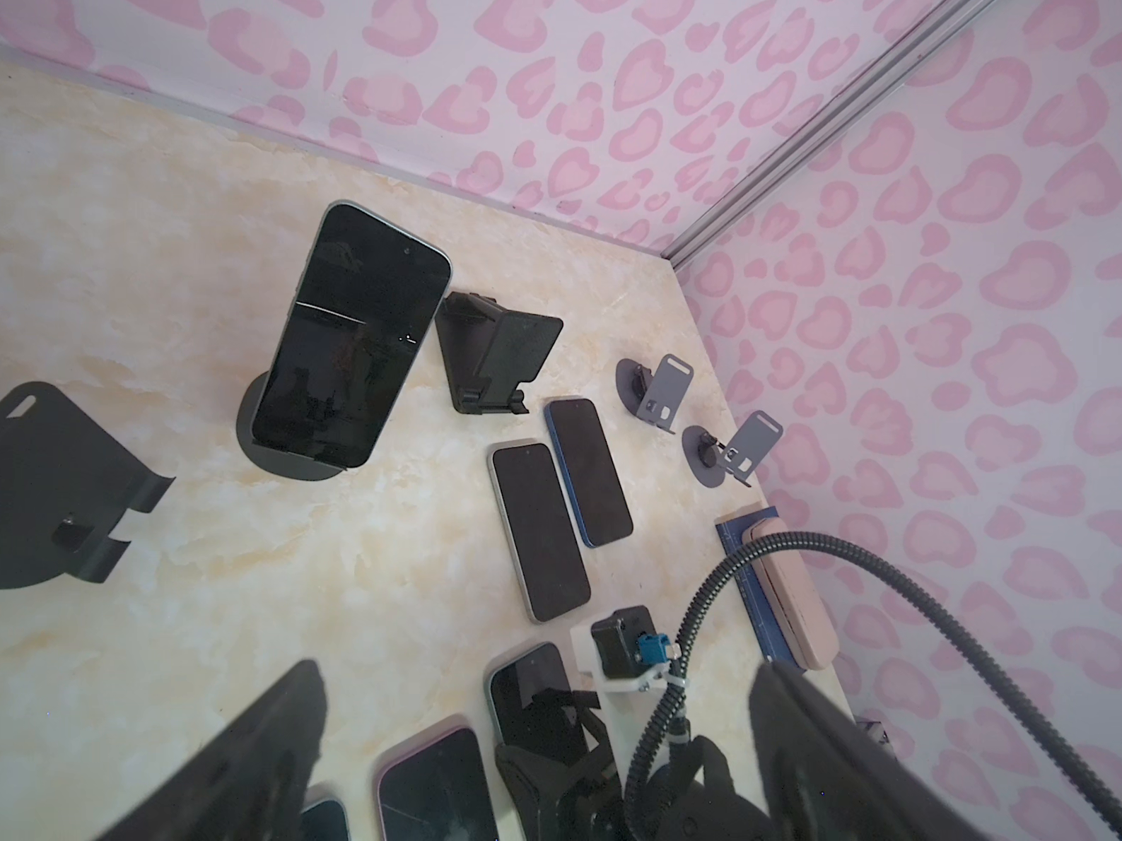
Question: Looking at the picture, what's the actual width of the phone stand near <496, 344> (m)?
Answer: 0.097

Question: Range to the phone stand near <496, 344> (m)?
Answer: 0.396

